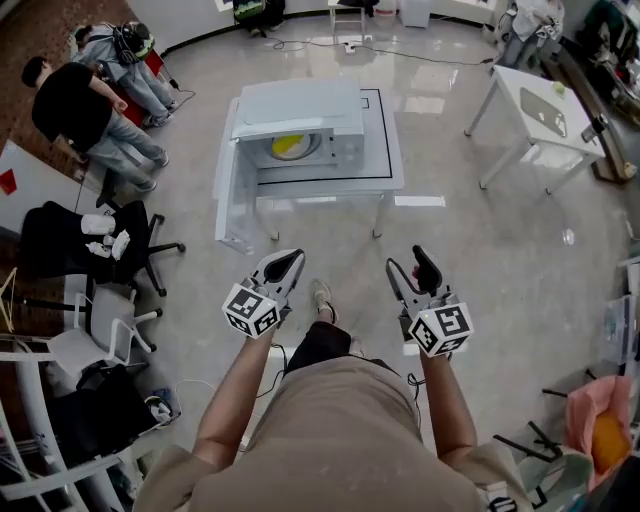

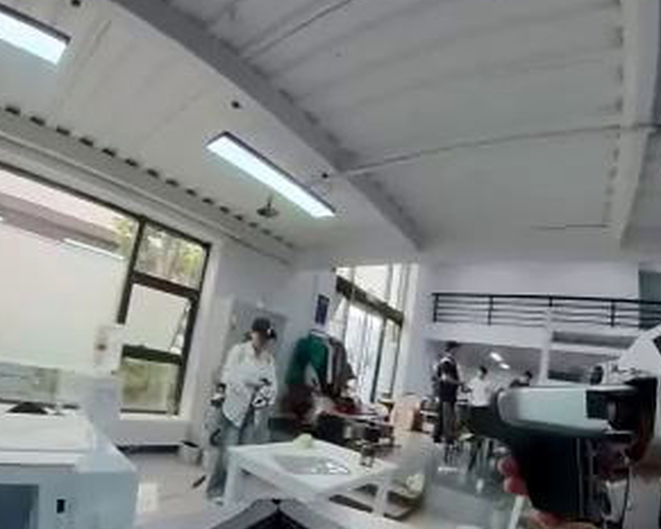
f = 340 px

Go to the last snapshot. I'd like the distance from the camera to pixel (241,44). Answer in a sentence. The range from the camera to pixel (241,44) is 1.82 m.
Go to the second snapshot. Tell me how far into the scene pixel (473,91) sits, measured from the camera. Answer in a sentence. Along the camera's viewing axis, pixel (473,91) is 1.99 m out.
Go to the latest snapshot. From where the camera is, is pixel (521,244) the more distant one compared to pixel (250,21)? yes
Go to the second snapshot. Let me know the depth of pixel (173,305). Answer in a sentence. As far as I can tell, pixel (173,305) is 3.84 m from the camera.
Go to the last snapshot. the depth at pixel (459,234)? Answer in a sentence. As far as I can tell, pixel (459,234) is 3.78 m from the camera.
